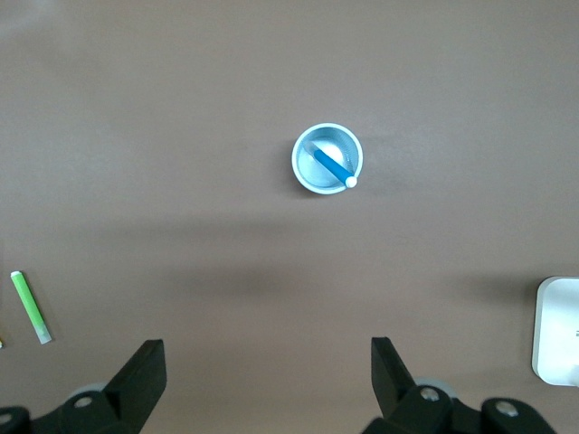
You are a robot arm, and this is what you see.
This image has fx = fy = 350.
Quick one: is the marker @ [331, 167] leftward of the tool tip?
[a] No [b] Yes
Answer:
[a] No
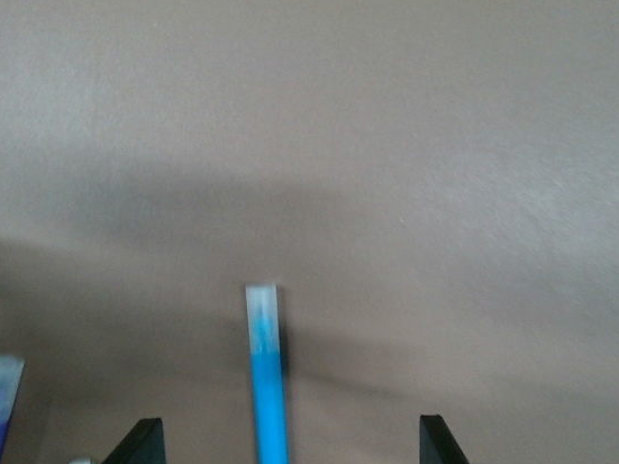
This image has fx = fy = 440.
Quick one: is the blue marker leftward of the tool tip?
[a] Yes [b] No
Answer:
[a] Yes
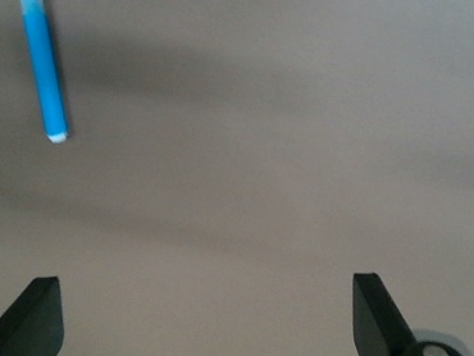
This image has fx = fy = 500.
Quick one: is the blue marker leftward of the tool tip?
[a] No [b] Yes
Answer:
[b] Yes
